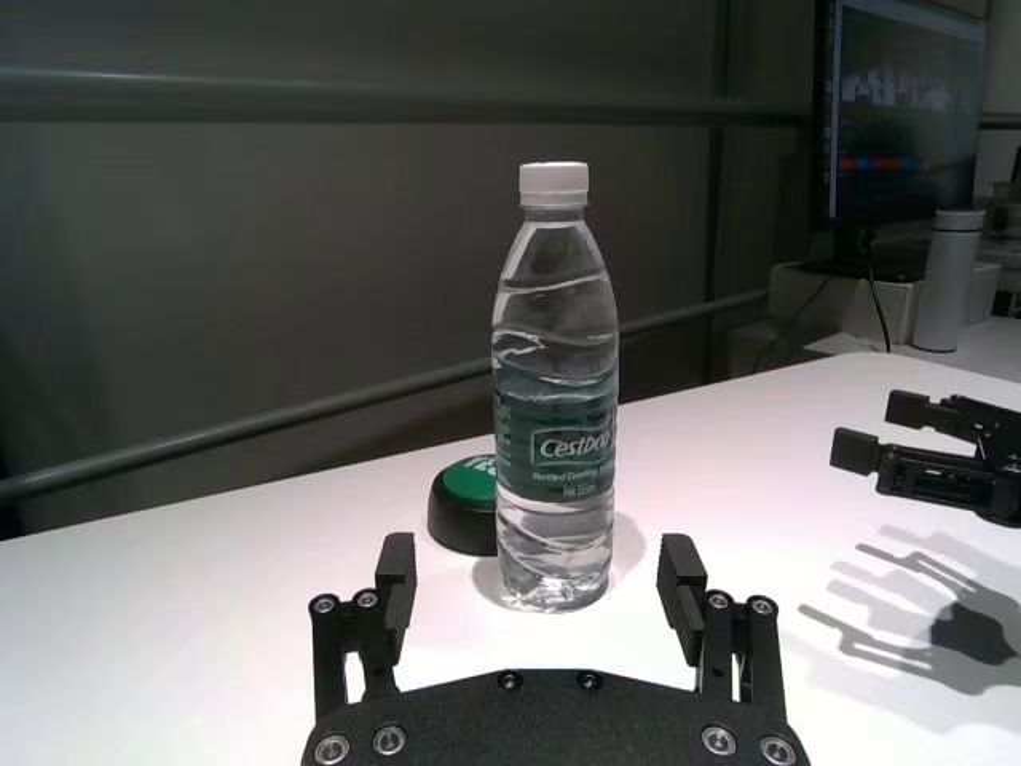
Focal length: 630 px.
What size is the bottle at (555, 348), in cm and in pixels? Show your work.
True size ~ 22.1 cm
Edges: (555, 163), (555, 610)
Apparent size = 610 - 163 = 447 px
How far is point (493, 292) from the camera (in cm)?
105.3
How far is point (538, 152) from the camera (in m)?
1.04
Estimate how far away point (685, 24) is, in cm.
117.1
